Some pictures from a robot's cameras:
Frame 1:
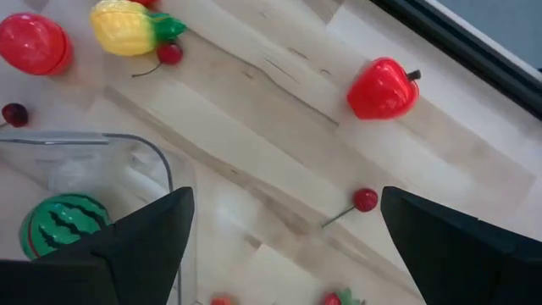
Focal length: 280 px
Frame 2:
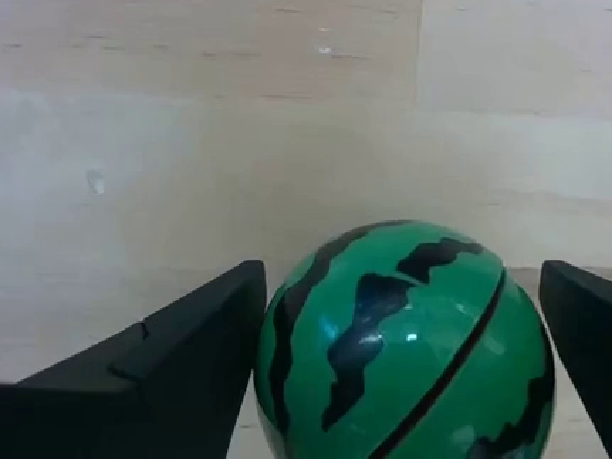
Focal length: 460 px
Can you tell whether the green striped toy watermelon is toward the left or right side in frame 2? right
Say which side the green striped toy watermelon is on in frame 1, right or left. left
